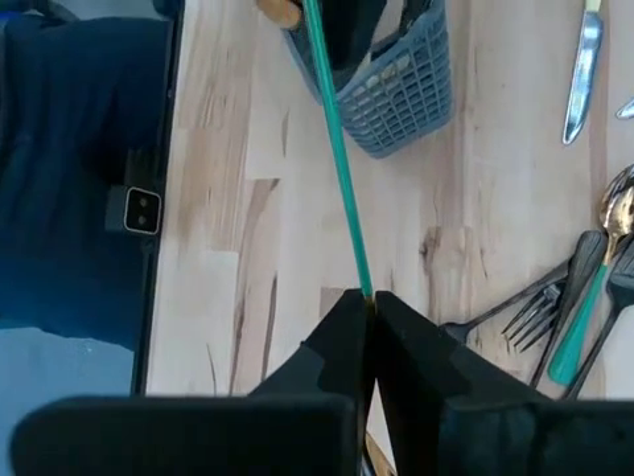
In camera coordinates, point (62,374) has a depth of 1466mm.
The z-distance from the camera to the desk at pixel (241,238) is 431mm.
For the caddy at pixel (392,79) versus point (506,167), closer to the camera is the caddy at pixel (392,79).
